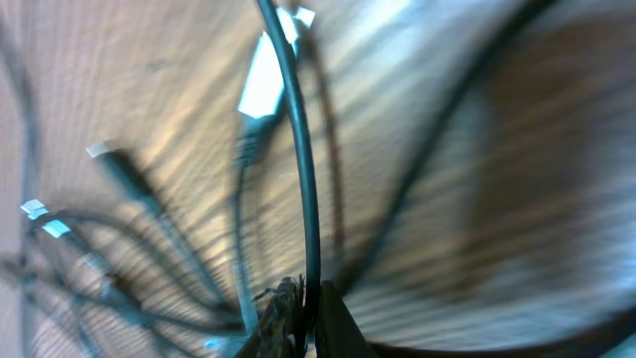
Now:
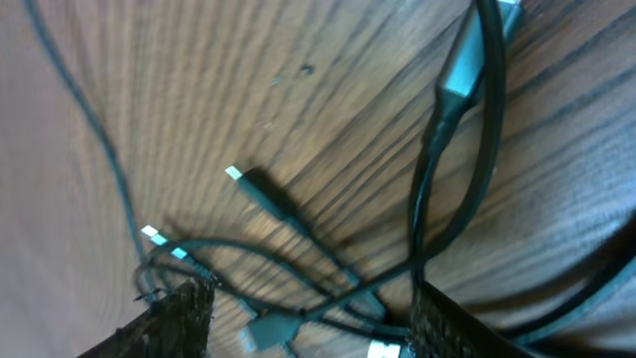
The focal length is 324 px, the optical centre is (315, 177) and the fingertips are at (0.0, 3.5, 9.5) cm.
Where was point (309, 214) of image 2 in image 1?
[164, 198]
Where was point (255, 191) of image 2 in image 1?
[120, 171]
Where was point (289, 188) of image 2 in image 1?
[149, 172]
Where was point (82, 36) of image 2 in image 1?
out of view
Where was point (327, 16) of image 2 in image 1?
[164, 22]
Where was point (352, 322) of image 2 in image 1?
[191, 314]
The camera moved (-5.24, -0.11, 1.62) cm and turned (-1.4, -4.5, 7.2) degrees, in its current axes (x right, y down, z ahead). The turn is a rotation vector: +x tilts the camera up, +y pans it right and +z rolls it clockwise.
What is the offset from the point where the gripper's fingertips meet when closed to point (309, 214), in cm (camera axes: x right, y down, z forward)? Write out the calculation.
In image 1: (164, 198)
Lens distortion: small
Corrected for the turn = (164, 198) rotated by (1.4, 4.5, -7.2) degrees = (197, 206)
Parallax in x = 197 − 309 = -112 px
Pixels from centre = 197 − 315 = -118 px
Depth = (focal length × move right − pixels from centre × move ahead) ÷ parallax = (324 × (-5.24) − (-118) × 1.62) ÷ (-112) = (-1697.76 − (-191.16)) ÷ (-112) = -1506.6 ÷ (-112) = 13.5 cm
Right of the camera = (x − centre x) × depth ÷ focal length = (309 − 315) × 13.5 ÷ 324 = -0.2 cm
Down from the camera = (y − centre y) × depth ÷ focal length = (214 − 177) × 13.5 ÷ 324 = 1.5 cm
From the fingertips = (right, down, depth) − fingertips = (-0.2, 1.5, 13.5) − (0.0, 3.5, 9.5) = (-0.2, -2.0, 4.0) cm
If I closed now, would that point be between the fingertips? no
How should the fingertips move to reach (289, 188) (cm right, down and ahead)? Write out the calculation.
In image 1: (149, 172)
Lens distortion: small
Corrected for the turn = (149, 172) rotated by (1.4, 4.5, -7.2) degrees = (180, 183)
Parallax in x = 180 − 289 = -109 px
Pixels from centre = 180 − 315 = -135 px
Depth = (focal length × move right − pixels from centre × move ahead) ÷ parallax = (324 × (-5.24) − (-135) × 1.62) ÷ (-109) = (-1697.76 − (-218.7)) ÷ (-109) = -1479.06 ÷ (-109) = 13.6 cm
Right of the camera = (x − centre x) × depth ÷ focal length = (289 − 315) × 13.6 ÷ 324 = -1.1 cm
Down from the camera = (y − centre y) × depth ÷ focal length = (188 − 177) × 13.6 ÷ 324 = 0.5 cm
From the fingertips = (right, down, depth) − fingertips = (-1.1, 0.5, 13.6) − (0.0, 3.5, 9.5) = (-1.1, -3.0, 4.1) cm
If I closed now, would that point be between the fingertips? no
